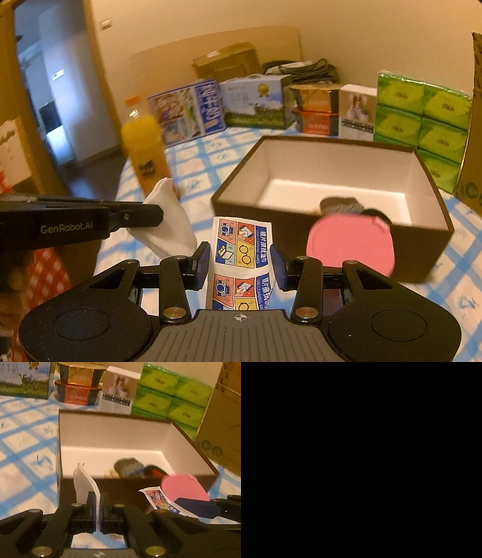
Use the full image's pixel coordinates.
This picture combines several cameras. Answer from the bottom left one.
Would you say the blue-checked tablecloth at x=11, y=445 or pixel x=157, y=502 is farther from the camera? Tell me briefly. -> Farther: the blue-checked tablecloth at x=11, y=445
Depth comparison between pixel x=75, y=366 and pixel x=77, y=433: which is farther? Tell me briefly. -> Looks like pixel x=75, y=366.
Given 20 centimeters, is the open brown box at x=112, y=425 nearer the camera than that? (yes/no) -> No.
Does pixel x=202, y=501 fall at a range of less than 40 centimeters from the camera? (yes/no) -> Yes.
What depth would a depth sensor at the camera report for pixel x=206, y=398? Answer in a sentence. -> The depth is 61.1 centimeters.
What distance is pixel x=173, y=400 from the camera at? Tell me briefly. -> About 64.0 centimeters from the camera.
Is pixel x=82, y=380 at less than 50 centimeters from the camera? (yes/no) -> No.
